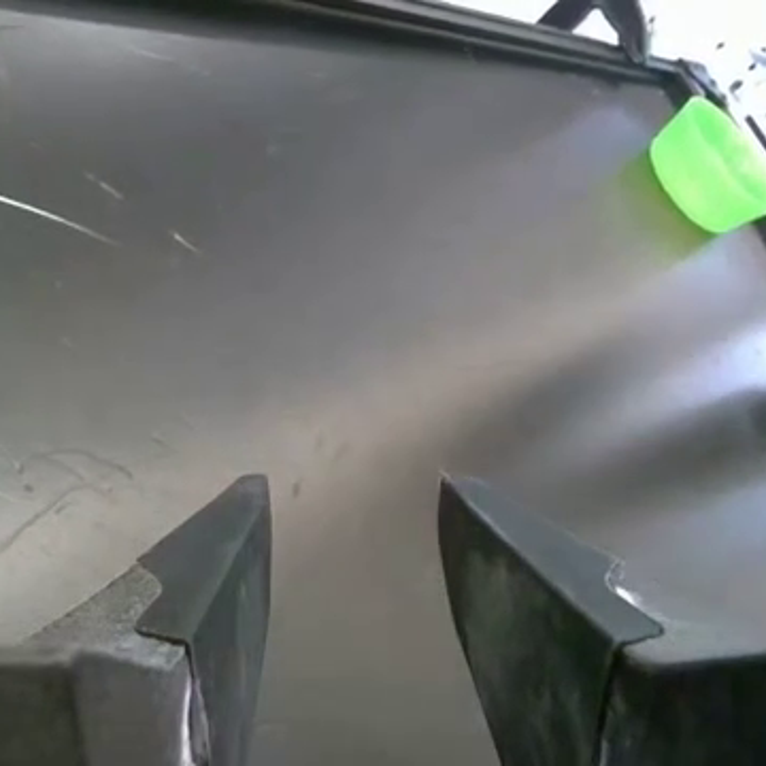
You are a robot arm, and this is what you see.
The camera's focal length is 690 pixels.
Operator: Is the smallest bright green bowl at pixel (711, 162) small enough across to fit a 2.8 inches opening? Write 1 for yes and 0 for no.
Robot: 0
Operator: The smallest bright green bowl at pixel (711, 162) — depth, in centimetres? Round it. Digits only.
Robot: 46
